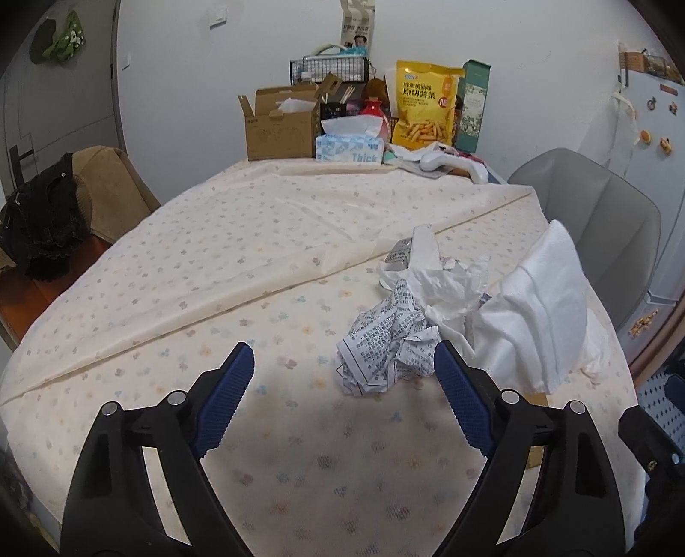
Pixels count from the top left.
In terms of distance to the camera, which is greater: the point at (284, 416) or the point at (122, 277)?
The point at (122, 277).
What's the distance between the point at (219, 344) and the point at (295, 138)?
Roughly 50.2 cm.
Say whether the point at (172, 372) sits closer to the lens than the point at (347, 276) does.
Yes.
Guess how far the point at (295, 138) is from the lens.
Roughly 53.1 cm.
